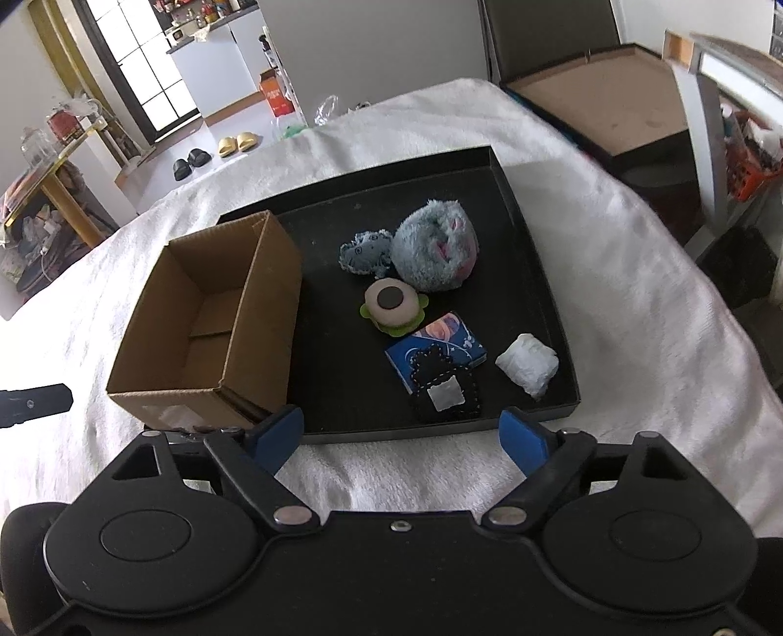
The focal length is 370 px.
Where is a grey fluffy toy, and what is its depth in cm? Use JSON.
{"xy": [436, 243], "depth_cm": 30.2}
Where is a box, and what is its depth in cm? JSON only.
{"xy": [205, 347], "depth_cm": 35.6}
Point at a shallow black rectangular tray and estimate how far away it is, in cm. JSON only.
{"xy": [343, 383], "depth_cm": 30.7}
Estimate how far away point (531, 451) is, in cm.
9.9
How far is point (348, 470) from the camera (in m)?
0.270
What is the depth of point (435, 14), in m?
1.109
